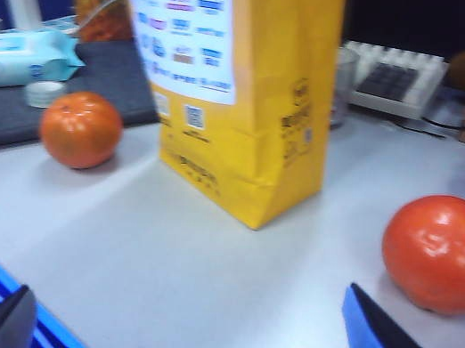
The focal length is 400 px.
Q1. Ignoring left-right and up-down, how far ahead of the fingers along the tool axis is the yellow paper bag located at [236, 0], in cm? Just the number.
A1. 20.7

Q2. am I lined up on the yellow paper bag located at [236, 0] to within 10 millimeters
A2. no

